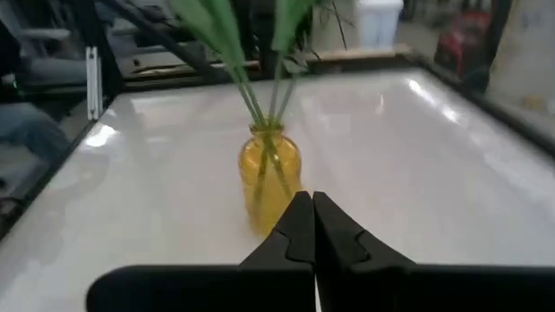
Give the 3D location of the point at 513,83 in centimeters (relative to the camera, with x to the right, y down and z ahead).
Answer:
(204.9, -62.9, 244.4)

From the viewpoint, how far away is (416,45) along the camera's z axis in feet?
10.592

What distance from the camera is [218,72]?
0.655m

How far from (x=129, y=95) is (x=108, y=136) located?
180 millimetres

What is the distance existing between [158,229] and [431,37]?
393.3 centimetres

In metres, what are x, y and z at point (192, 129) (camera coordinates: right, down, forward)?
(-0.151, -0.048, 0.519)

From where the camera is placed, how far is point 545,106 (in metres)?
2.095

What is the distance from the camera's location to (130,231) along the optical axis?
0.340 m

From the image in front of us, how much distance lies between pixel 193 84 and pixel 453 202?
56.0cm

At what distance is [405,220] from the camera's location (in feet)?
1.068

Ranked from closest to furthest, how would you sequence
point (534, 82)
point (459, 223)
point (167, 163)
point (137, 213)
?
point (459, 223) → point (137, 213) → point (167, 163) → point (534, 82)

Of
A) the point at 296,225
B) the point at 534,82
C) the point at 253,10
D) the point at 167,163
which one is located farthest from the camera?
the point at 534,82

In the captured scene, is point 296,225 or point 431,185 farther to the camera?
point 431,185

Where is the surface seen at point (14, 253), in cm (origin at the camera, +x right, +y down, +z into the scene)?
(-28.9, 10.7, 32.1)

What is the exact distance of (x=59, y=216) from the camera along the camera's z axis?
36.3 centimetres

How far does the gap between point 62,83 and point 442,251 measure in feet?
2.601

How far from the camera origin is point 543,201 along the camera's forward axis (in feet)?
1.086

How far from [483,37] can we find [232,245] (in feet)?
9.817

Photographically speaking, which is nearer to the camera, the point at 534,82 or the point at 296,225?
the point at 296,225

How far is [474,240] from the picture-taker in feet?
0.967

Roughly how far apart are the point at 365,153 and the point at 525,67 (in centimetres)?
327.6

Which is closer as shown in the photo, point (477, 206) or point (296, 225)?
point (296, 225)

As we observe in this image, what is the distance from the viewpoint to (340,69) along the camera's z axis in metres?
0.699
